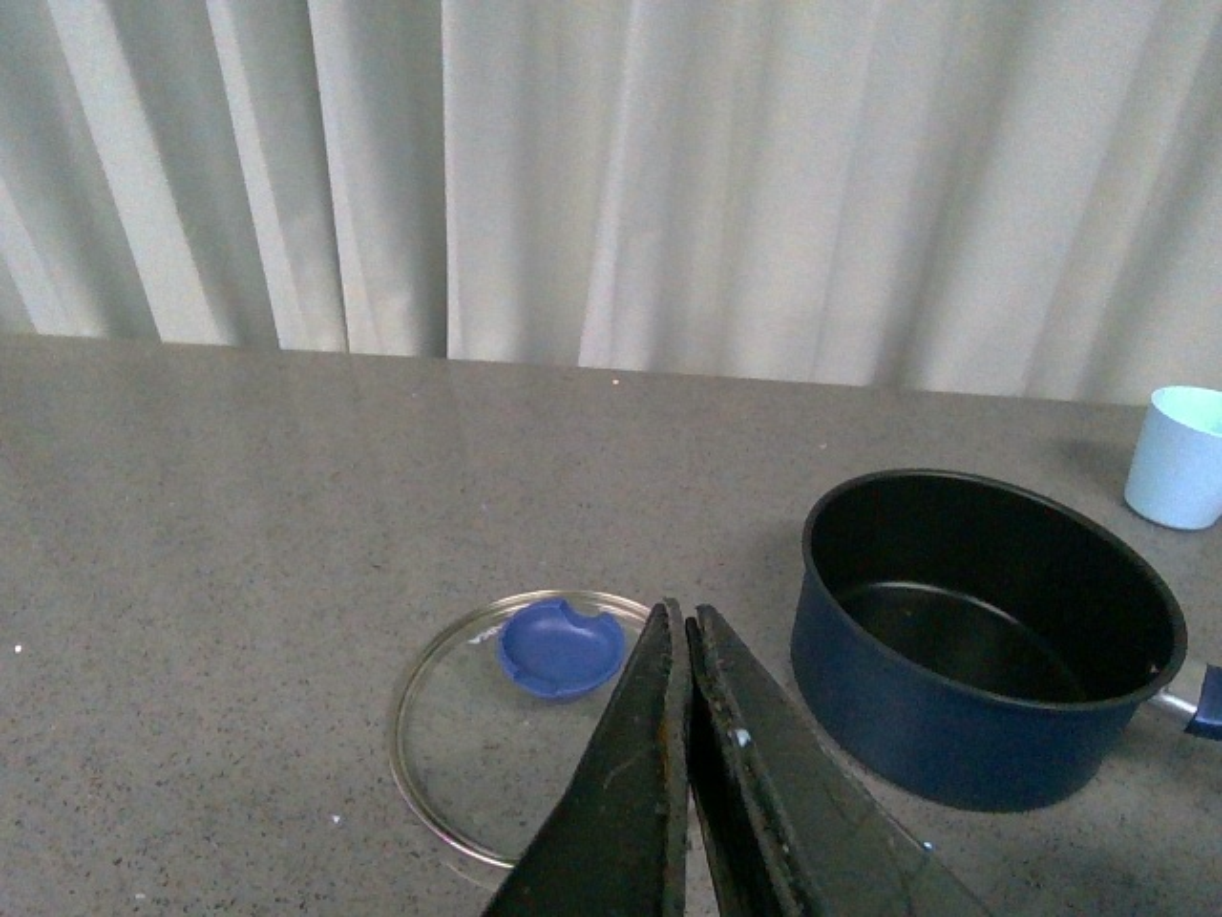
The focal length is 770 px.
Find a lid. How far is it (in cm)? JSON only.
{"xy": [485, 753], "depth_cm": 36.5}
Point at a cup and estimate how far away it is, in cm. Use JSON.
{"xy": [1173, 488], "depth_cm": 52.5}
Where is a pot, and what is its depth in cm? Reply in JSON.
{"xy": [982, 635], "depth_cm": 44.0}
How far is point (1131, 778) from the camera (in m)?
0.365
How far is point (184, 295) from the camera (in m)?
0.734
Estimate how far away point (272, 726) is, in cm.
37.8
